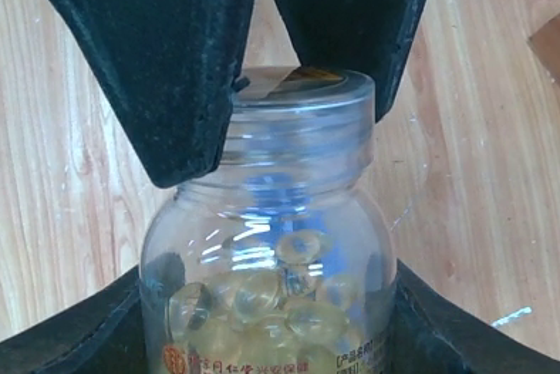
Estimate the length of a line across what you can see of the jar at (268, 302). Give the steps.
True size ≈ 4.6 cm
Edge pixels: (144, 302), (391, 302)
Size in pixels = 391 − 144 = 247 px
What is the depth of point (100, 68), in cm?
7.9
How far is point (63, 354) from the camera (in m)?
0.08
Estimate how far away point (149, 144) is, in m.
0.08
